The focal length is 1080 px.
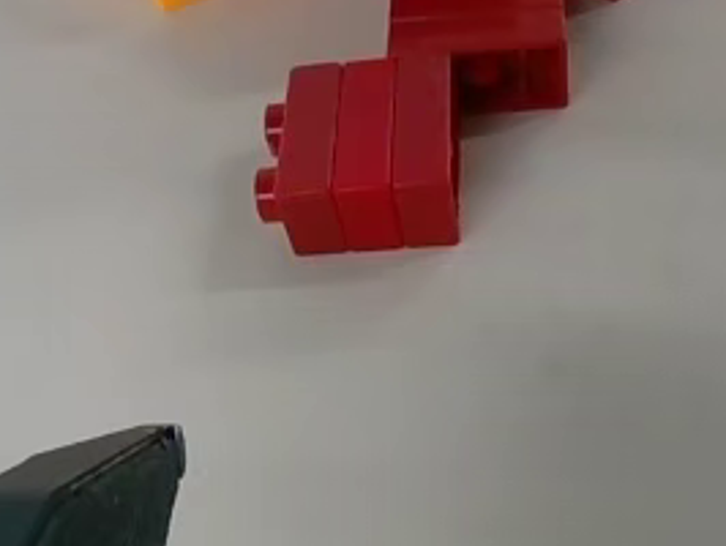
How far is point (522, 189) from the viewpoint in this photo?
0.191 metres

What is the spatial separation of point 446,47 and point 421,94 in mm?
13

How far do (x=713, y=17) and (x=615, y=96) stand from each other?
0.092 feet

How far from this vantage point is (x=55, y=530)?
7.2 cm

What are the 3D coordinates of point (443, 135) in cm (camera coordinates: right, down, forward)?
(1.4, -2.2, 18.1)

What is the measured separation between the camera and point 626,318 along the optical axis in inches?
6.61

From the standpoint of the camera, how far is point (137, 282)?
196 millimetres

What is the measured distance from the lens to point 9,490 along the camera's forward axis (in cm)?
7.8

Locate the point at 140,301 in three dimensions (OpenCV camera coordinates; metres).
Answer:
(-0.038, 0.006, 0.193)

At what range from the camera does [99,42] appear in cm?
25.3

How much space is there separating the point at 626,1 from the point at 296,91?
7.2 cm

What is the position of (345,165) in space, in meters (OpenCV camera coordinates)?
(-0.003, -0.017, 0.181)

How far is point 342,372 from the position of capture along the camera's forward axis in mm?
173

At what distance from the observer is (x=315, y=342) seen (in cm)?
17.9

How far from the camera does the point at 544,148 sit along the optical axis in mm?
197
